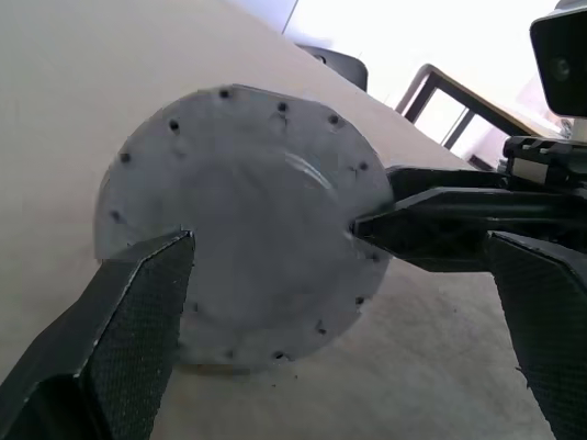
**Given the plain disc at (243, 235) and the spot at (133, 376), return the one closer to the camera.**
The spot at (133, 376) is closer.

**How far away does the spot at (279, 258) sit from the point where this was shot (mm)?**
Depth: 139 millimetres.

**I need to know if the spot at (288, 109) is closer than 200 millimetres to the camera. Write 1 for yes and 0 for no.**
1

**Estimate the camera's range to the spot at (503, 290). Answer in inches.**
3.8 inches or so.

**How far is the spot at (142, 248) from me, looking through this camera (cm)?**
8.4 centimetres from the camera.

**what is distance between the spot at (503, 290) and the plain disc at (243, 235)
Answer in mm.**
I'd say 74 millimetres.

